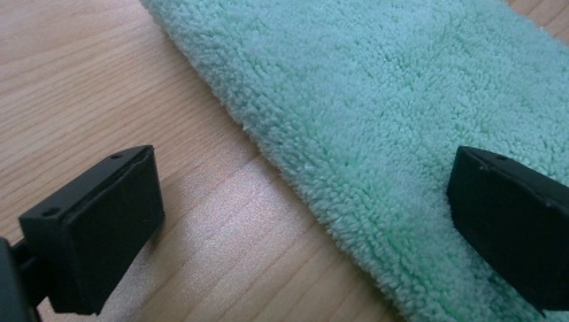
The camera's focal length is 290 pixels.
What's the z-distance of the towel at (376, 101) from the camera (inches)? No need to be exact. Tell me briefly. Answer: Maybe 4 inches.
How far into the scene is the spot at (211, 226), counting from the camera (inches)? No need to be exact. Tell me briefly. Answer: About 4 inches.
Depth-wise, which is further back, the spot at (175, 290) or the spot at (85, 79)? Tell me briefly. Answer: The more distant is the spot at (85, 79).
